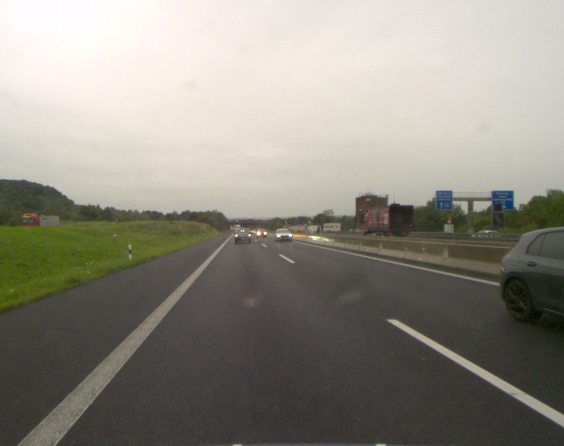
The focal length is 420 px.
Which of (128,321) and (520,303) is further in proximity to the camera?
(128,321)

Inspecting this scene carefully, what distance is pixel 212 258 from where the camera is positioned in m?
23.3

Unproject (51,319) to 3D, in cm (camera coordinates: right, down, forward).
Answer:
(-464, 191, 799)

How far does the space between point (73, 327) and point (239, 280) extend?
6835 mm

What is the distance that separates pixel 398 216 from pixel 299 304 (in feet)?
119

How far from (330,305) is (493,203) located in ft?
265

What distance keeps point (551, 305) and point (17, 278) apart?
16.2 metres

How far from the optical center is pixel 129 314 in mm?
8179

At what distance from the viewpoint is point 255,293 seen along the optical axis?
1083 cm

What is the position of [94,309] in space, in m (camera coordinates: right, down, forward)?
(-4.15, 1.89, 8.86)

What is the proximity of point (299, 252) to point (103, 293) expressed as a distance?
54.8 feet

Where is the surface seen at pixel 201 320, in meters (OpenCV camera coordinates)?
(-1.54, 1.79, 7.68)

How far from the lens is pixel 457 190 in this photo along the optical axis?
8176 centimetres

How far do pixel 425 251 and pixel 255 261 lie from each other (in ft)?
25.8

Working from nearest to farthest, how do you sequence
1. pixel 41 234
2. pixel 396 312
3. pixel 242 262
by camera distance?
pixel 396 312, pixel 242 262, pixel 41 234

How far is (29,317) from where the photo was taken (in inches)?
316

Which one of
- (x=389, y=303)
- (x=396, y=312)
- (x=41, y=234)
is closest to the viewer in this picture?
(x=396, y=312)

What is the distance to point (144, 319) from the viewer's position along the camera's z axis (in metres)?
7.84

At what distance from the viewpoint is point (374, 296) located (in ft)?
33.4

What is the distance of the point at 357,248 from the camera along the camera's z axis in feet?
87.8

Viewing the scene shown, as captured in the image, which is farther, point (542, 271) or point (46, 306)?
point (46, 306)

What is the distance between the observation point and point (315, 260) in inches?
819
